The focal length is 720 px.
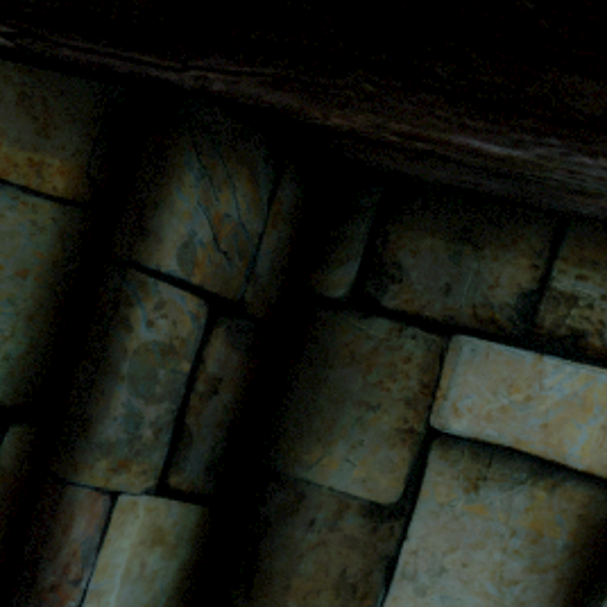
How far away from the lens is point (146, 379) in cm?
152

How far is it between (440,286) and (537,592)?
2.41 ft

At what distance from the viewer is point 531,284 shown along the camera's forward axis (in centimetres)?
181

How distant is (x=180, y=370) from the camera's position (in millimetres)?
1580

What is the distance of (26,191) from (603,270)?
1306 mm

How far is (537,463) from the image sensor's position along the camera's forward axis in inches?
68.7

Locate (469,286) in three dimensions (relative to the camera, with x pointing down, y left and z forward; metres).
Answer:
(-0.02, -0.37, 1.81)

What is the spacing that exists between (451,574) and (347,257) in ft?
2.57

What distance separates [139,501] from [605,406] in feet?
3.51

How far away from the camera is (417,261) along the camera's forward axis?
1.82m

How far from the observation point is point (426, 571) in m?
1.70

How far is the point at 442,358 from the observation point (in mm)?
1781

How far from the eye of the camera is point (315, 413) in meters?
1.75

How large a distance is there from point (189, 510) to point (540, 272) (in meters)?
0.97

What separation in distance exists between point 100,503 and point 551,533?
1.02m

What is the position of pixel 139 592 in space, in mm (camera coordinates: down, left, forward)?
(661, 372, 1542)

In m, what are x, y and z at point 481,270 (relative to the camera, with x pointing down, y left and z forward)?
(-0.06, -0.39, 1.82)

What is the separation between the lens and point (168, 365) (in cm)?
156
